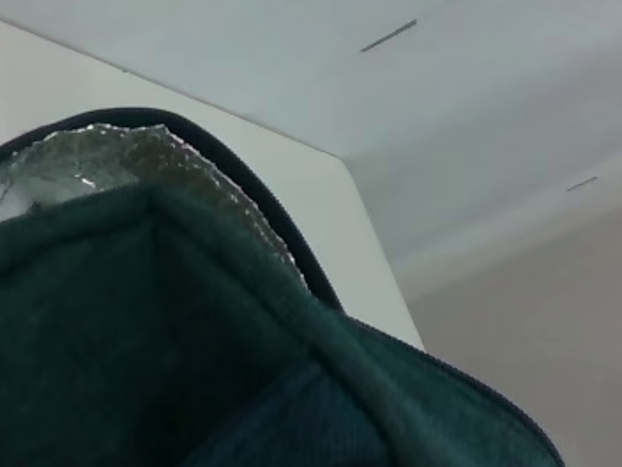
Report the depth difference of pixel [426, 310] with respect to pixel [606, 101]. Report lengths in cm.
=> ~57 centimeters
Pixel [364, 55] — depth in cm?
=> ~76 centimeters
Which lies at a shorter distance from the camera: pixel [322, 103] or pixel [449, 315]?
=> pixel [322, 103]
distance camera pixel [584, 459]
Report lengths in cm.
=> ~158 centimeters
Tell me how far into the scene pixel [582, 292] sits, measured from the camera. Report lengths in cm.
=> ~159 centimeters
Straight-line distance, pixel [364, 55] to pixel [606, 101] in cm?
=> ~40 centimeters
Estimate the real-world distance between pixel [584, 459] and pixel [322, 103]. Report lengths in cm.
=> ~94 centimeters
